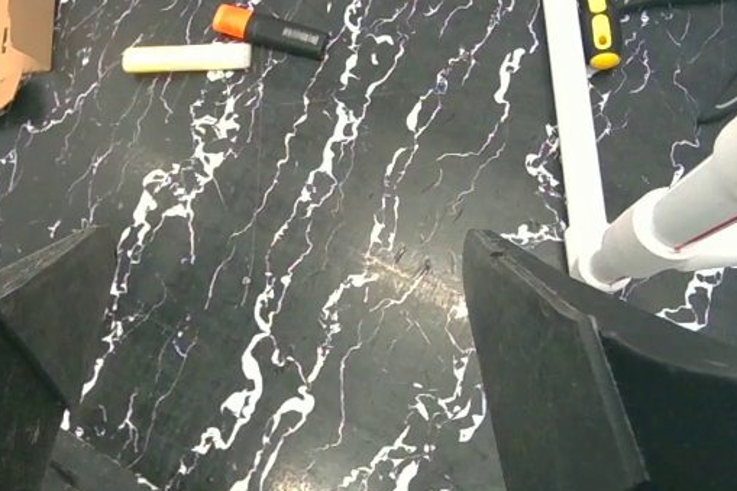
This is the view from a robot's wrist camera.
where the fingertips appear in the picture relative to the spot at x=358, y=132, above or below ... Below.
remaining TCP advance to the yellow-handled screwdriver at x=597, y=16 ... 12.4 in.
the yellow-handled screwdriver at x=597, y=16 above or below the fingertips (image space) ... Above.
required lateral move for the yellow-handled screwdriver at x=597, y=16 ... Right.
